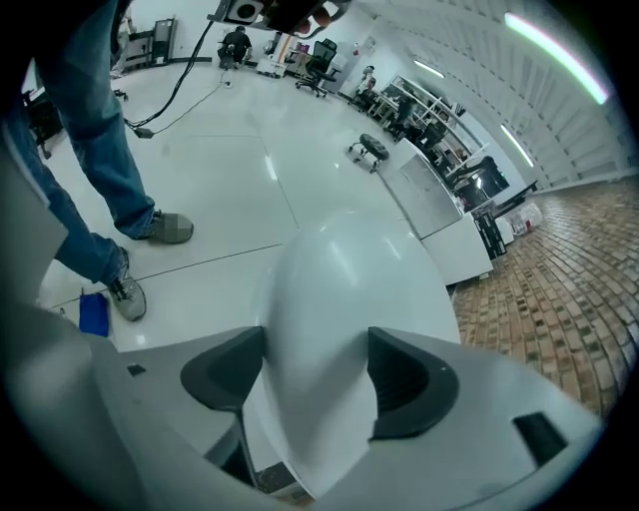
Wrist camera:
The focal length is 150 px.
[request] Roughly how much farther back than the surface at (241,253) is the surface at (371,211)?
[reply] Depth difference is 52.1 cm.
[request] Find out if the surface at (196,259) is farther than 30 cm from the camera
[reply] Yes.
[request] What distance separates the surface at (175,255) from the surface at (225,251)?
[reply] I'd say 18.5 cm.
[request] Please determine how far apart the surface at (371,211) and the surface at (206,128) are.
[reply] 131.7 cm or so.
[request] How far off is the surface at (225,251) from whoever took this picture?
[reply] Estimated at 51.2 cm.
